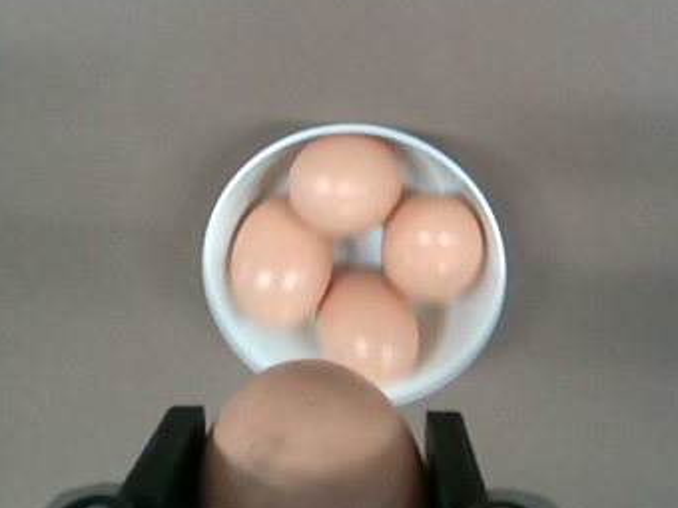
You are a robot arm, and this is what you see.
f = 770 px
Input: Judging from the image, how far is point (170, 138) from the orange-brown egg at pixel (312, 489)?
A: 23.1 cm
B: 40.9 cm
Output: A
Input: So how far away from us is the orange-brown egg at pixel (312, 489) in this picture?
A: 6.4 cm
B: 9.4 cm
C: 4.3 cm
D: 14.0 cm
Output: D
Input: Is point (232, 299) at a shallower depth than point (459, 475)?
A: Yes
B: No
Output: B
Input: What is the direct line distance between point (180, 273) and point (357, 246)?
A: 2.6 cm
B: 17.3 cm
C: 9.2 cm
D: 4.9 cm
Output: C
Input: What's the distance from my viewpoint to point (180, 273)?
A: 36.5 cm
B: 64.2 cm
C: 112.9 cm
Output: A
